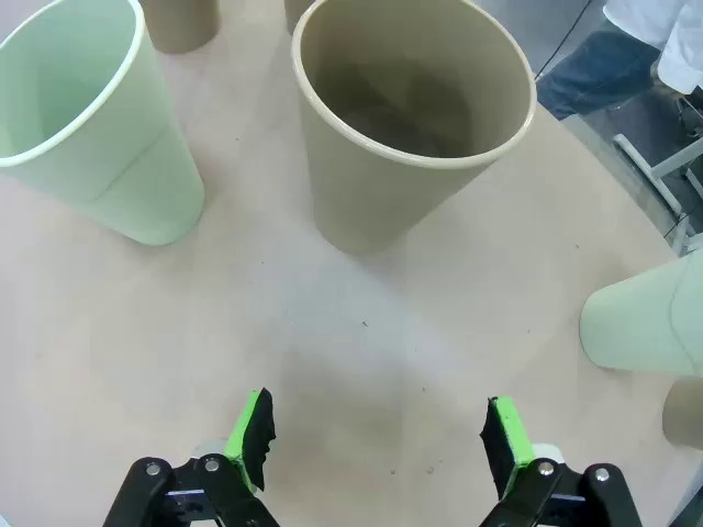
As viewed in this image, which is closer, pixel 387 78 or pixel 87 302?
pixel 387 78

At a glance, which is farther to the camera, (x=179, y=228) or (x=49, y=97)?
(x=179, y=228)

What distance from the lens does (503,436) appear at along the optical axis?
0.103m

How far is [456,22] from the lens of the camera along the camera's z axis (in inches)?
5.23

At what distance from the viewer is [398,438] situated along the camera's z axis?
9.72 inches

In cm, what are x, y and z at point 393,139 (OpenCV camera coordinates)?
(2.6, -8.3, 23.0)

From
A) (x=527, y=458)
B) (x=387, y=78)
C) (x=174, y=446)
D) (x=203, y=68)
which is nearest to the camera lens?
(x=527, y=458)

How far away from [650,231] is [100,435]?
0.503 metres

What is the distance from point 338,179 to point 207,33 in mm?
245

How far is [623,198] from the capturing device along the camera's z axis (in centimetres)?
30.5

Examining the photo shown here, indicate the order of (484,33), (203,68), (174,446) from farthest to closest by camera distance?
(203,68) → (174,446) → (484,33)

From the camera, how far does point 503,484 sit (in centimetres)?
9.5

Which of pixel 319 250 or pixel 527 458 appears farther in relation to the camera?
pixel 319 250

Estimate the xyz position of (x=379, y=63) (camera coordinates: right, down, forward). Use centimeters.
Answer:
(1.3, -10.0, 16.7)

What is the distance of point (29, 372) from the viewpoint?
0.221 metres

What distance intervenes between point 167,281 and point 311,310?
0.331 feet

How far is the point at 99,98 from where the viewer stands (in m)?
0.100

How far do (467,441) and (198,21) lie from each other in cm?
38.2

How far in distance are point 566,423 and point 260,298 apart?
0.817 ft

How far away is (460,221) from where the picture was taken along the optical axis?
10.97 inches

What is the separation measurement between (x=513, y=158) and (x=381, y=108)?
14.4cm

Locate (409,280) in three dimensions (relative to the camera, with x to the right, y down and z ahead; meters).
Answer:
(0.039, 0.003, 0.267)

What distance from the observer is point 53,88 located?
0.455 ft
